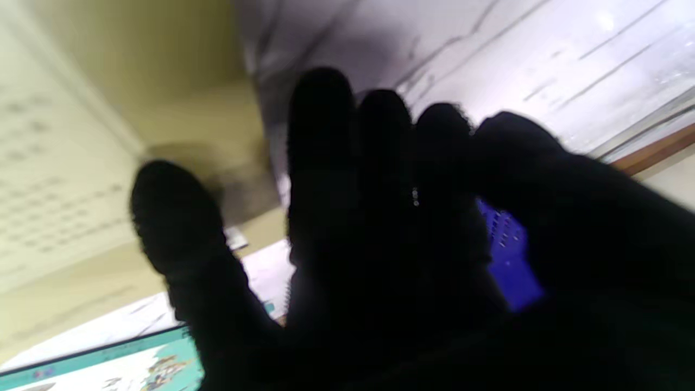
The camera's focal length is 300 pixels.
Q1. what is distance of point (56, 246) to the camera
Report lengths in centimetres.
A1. around 8.9 cm

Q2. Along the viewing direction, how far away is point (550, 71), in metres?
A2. around 0.154 m

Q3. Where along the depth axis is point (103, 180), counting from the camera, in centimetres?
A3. around 7.7 cm

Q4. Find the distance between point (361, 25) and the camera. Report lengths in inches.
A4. around 3.0 in

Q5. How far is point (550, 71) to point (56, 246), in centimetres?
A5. around 22.2 cm

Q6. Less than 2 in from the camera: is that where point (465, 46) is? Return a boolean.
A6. false

